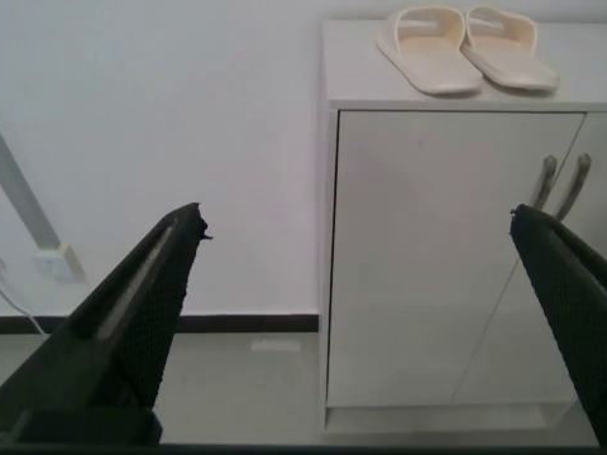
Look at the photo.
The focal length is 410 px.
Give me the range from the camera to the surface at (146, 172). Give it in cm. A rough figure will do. 70 cm
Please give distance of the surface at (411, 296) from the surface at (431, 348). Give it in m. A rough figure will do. 0.13 m
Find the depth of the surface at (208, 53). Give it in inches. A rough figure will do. 23 in
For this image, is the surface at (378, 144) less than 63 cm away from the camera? yes
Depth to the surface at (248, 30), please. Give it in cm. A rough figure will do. 56 cm
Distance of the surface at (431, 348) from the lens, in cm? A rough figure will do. 60 cm
